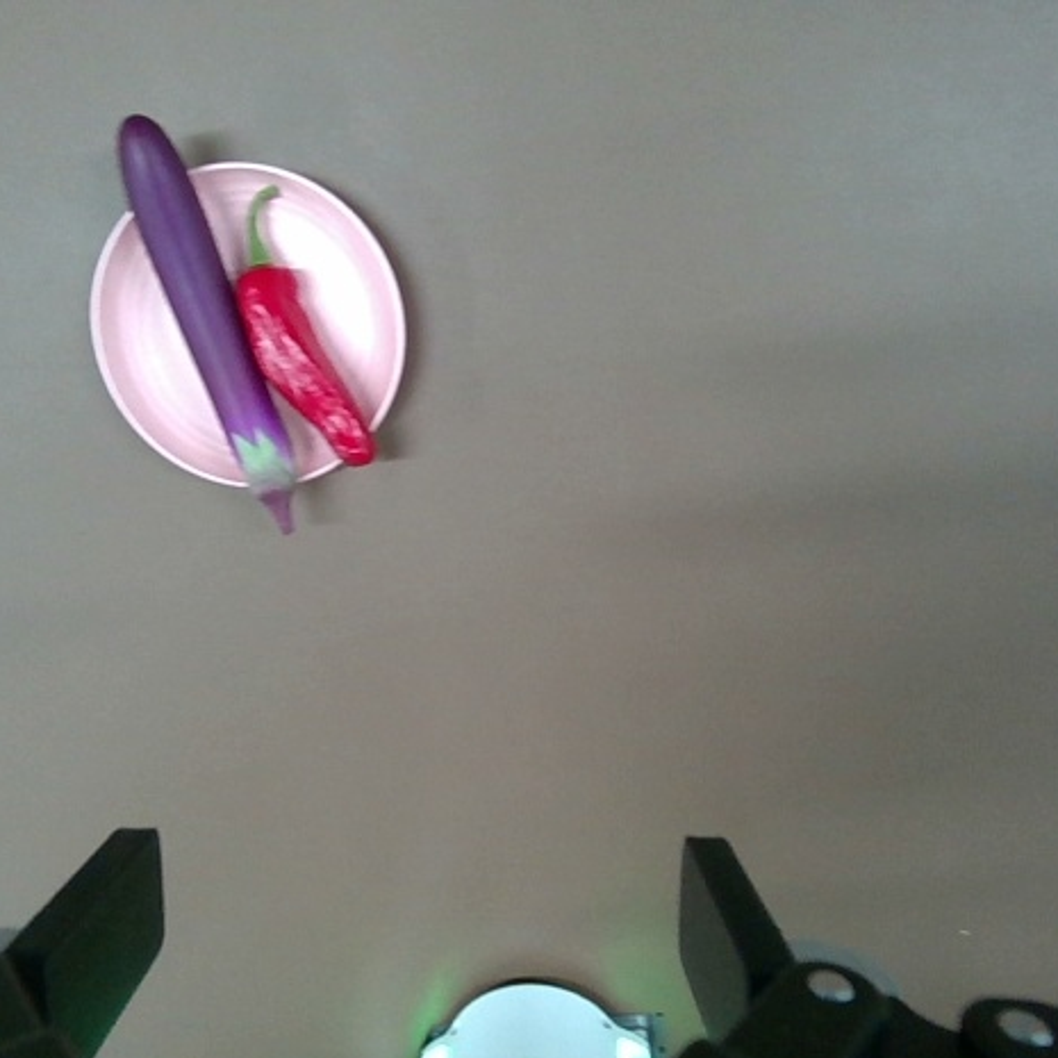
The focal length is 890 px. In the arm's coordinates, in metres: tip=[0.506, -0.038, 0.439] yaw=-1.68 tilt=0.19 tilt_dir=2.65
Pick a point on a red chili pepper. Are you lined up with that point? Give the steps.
Red chili pepper: at (292, 358)
Spot straight below the gripper: (507, 478)
Gap right in the image: about -0.125 m
Gap up in the image: about 0.084 m
Image right, in the arm's axes = (cos(yaw), sin(yaw)) = (cos(-1.68), sin(-1.68)) = (-0.109, -0.994)
Image up, in the arm's axes = (-sin(yaw), cos(yaw)) = (0.994, -0.109)
Move = gap right * image right + gap up * image up = -0.125 * (-0.109, -0.994) + 0.084 * (0.994, -0.109) = (0.097, 0.115) m
Target = tip + move = (0.506, -0.038) + (0.097, 0.115) = (0.603, 0.077) m
Length of the move = sqrt(0.097^2 + 0.115^2) = 0.150 m
Lined up (within 0.02 m)? 0.150 >= 0.02, so no
